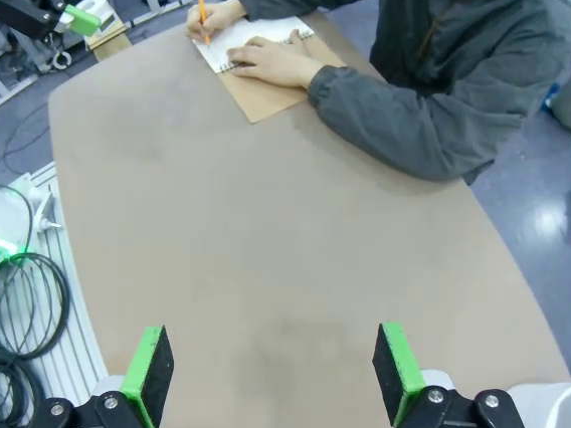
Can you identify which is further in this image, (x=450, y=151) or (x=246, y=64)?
(x=246, y=64)

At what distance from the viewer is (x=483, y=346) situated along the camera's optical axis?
42.7 cm

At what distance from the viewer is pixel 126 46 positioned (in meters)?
1.68

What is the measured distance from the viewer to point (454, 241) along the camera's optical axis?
19.17 inches

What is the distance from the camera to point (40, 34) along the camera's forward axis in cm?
22.5

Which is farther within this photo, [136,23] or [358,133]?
[136,23]

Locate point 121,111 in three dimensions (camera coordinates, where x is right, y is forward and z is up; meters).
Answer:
(-0.299, 0.604, 0.191)

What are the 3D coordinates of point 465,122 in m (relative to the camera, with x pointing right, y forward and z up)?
(0.237, 0.431, 0.123)

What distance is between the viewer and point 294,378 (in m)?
0.43

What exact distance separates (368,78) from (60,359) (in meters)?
0.74

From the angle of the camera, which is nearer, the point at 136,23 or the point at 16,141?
the point at 16,141

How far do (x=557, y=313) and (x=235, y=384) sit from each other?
153.0 cm

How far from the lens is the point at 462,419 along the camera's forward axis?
3.25 inches

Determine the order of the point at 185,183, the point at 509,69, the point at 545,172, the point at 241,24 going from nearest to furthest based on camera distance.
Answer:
the point at 509,69 < the point at 185,183 < the point at 241,24 < the point at 545,172

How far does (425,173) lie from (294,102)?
242mm

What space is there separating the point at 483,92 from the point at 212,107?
42.4cm

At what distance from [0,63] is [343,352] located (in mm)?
3115

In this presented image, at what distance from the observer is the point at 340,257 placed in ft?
1.59

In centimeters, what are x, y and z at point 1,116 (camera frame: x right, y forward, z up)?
(-185.6, 181.9, 67.1)

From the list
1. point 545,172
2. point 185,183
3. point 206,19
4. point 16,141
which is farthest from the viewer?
point 16,141

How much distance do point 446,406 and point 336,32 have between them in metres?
0.71

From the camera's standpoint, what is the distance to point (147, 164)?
0.56 metres

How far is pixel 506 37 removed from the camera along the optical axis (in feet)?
1.33
